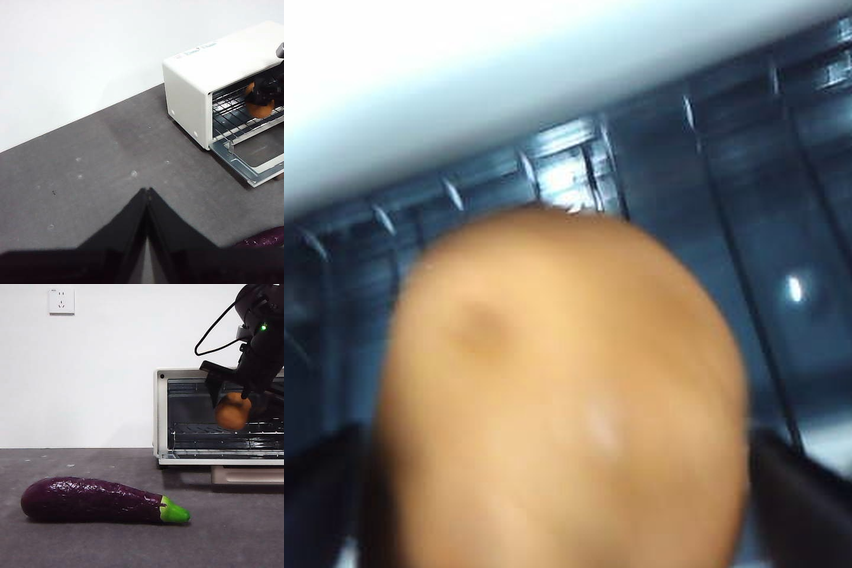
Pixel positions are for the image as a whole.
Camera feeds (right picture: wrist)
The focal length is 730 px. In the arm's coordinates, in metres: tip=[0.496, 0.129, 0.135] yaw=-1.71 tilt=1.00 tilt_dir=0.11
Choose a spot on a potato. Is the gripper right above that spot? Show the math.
Potato: at (561, 455)
Going straight down, the gripper lands at: (565, 439)
Gap right in the image ≈ 0.013 m
Gap up in the image ≈ -0.017 m
Image right, in the arm's axes = (cos(yaw), sin(yaw)) = (cos(-1.71), sin(-1.71)) = (-0.139, -0.990)
Image up, in the arm's axes = (-sin(yaw), cos(yaw)) = (0.990, -0.139)
Move = gap right × image right + gap up × image up = 0.013 × (-0.139, -0.990) + (-0.017) × (0.990, -0.139) = (-0.019, -0.011) m
Target = tip + move = (0.496, 0.129) + (-0.019, -0.011) = (0.477, 0.118) m
Length of the move = √((-0.019)² + (-0.011)²) = 0.022 m
Lined up (within 0.02 m)? 0.022 ≥ 0.02, so no
